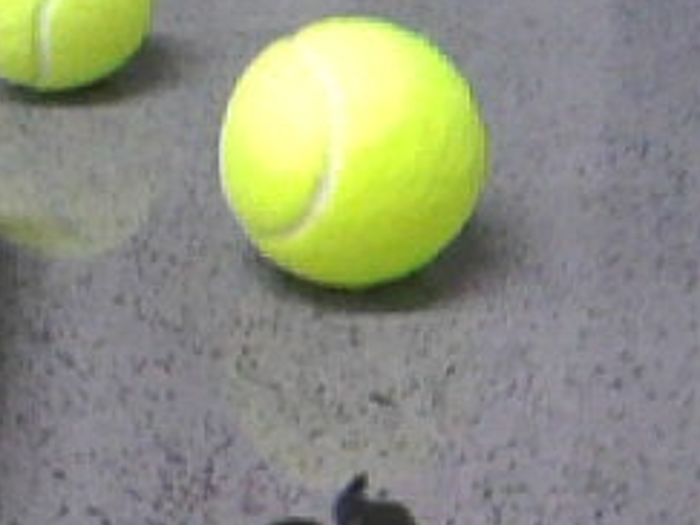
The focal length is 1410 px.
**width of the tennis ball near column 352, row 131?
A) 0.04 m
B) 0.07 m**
B

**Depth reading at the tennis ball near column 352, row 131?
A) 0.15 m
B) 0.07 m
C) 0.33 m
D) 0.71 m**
C

